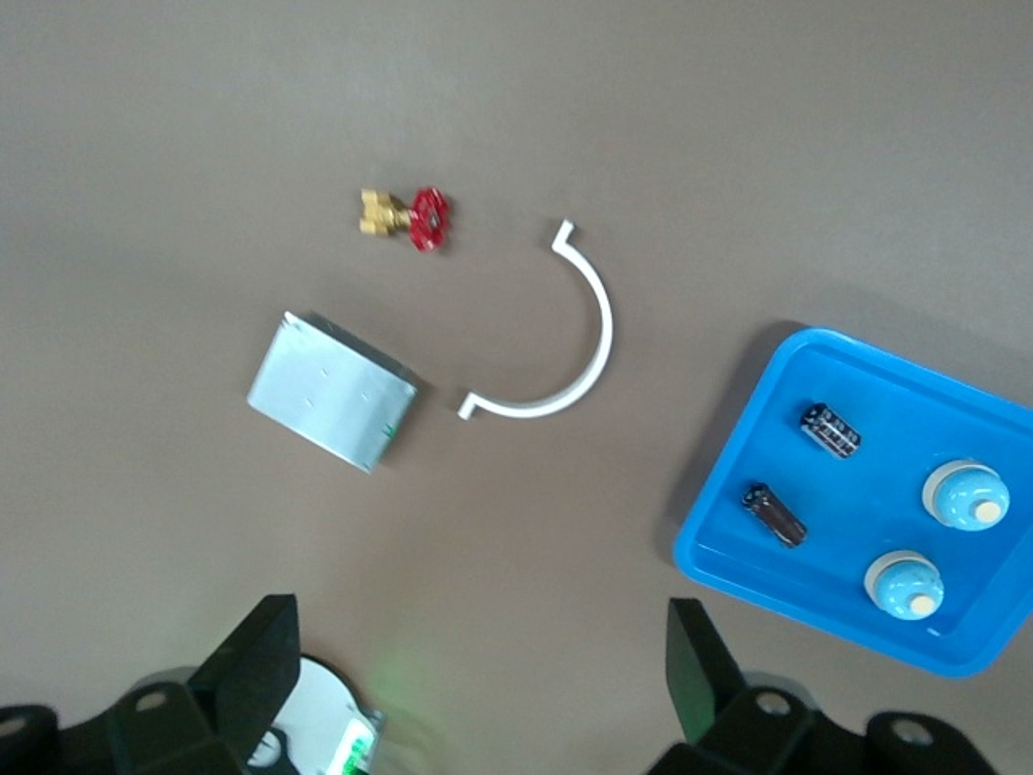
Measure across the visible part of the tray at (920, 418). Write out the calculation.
Real size ≈ 26.4 cm
Edge pixels: (831, 631), (934, 373)
Size in pixels = sqrt((934 - 831)^2 + (631 - 373)^2) = 278 px
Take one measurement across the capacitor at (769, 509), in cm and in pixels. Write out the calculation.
Real size ≈ 6.9 cm
Edge pixels: (748, 489), (801, 541)
Size in pixels = sqrt((801 - 748)^2 + (541 - 489)^2) = 74 px
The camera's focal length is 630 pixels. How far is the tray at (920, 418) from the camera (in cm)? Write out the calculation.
Depth = focal length * real size / size in pixels = 630 * 26.4 / 278 = 59.8 cm
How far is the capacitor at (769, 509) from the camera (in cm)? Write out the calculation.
Depth = focal length * real size / size in pixels = 630 * 6.9 / 74 = 58.7 cm
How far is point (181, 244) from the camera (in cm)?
57.4
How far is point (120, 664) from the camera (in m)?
0.72
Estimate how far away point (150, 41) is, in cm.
52.6
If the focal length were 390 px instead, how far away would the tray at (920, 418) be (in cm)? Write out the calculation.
Depth = focal length * real size / size in pixels = 390 * 26.4 / 278 = 37.0 cm
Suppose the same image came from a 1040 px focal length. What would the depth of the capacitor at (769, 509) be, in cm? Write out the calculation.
Depth = focal length * real size / size in pixels = 1040 * 6.9 / 74 = 97.0 cm
